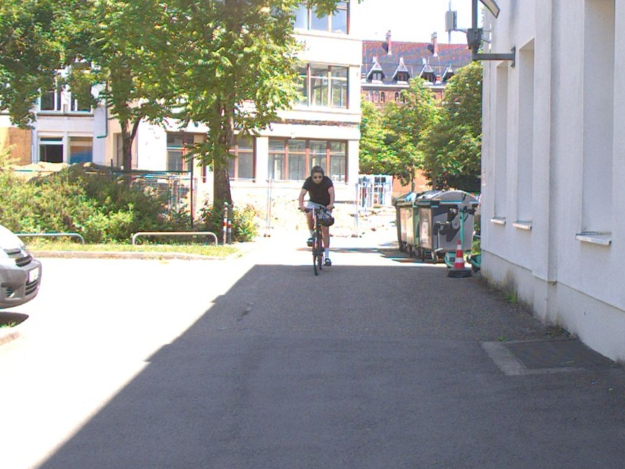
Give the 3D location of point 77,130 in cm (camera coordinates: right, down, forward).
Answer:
(-1342, -571, 6040)

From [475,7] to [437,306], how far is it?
156 inches

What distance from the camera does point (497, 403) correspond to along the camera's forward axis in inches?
284

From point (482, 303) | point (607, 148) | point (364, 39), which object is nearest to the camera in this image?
point (607, 148)

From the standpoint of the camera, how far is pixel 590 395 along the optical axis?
285 inches

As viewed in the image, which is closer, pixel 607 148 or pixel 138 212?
pixel 607 148

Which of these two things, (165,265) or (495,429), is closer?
(495,429)

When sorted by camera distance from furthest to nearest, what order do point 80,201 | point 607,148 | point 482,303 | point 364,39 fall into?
point 364,39 > point 80,201 > point 482,303 > point 607,148

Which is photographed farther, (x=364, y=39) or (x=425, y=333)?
(x=364, y=39)

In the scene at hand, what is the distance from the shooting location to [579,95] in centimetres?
1000

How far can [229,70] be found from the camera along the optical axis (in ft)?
94.8

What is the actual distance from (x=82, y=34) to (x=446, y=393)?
22.9 m

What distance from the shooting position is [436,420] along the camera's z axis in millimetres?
6794

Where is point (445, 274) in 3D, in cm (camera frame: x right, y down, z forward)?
(235, 67, 1782)

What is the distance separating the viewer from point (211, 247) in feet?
77.0

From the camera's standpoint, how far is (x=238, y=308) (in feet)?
43.1

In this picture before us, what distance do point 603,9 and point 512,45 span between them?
432 cm

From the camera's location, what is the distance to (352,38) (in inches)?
2361

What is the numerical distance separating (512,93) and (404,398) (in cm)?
743

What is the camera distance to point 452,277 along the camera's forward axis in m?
17.3

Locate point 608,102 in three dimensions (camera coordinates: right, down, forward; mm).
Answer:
(2910, -1243, 9746)

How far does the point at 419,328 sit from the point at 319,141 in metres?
49.7

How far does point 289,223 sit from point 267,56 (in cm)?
1997
